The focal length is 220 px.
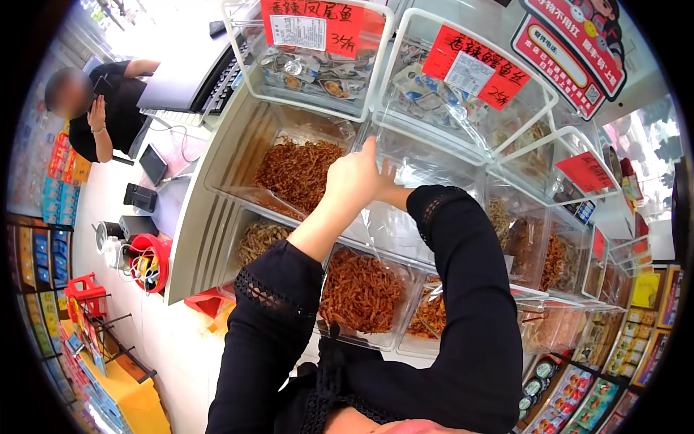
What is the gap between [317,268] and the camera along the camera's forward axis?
26.7 centimetres

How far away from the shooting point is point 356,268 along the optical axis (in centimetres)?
68.6

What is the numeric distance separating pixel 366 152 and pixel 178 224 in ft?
1.34

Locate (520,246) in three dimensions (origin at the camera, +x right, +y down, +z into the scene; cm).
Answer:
(58.1, 11.5, 58.8)

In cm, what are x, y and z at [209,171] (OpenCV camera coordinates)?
(-30.6, -9.1, 41.6)

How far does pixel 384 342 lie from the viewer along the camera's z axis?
0.62 meters

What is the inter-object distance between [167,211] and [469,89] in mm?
752

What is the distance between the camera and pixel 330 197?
277 millimetres

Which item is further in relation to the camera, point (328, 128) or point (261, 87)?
point (328, 128)

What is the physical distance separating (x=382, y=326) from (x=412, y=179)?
0.47 m

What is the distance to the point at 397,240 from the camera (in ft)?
1.79

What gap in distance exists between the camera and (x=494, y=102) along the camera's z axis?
286 millimetres

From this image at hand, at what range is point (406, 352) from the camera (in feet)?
1.89

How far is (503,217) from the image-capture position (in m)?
0.63

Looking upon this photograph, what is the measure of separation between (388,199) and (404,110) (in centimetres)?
21.8

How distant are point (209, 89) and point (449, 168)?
60.2 cm

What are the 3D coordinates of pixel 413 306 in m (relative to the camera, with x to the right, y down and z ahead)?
(0.200, 0.294, 0.637)

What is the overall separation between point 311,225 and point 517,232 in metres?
0.71

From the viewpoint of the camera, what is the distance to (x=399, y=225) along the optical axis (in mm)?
559
